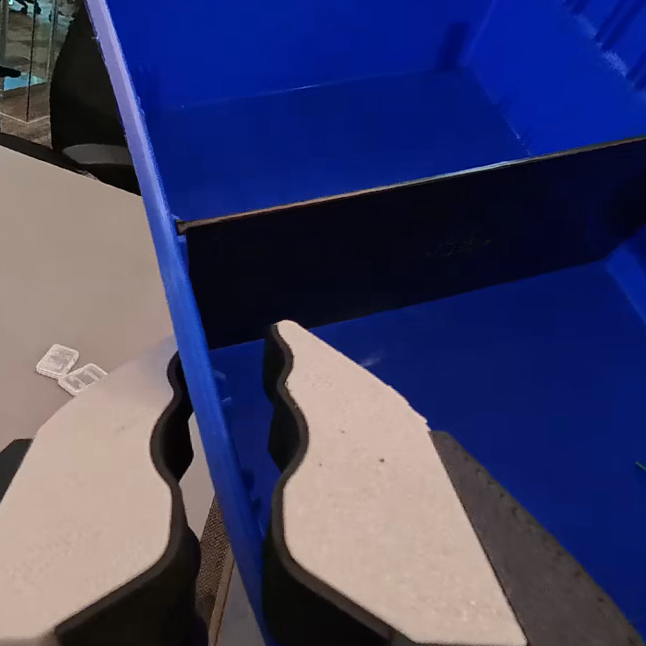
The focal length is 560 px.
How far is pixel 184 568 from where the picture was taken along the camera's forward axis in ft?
0.230

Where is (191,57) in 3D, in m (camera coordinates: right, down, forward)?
(-0.061, -0.116, 0.255)

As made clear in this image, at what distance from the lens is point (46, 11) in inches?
194.59

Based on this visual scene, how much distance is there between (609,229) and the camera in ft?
0.790

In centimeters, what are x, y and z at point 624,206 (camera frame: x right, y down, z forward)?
(10.5, -3.9, 22.8)

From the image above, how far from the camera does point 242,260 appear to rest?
0.534 feet

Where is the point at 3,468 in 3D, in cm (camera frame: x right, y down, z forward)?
(-4.9, 2.3, 7.6)

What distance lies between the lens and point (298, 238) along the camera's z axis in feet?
0.542

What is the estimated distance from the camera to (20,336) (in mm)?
414

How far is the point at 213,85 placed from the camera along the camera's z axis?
26.8 cm

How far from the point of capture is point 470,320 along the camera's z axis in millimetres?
235

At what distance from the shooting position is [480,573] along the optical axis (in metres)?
0.072

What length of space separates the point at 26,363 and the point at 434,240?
33.1cm
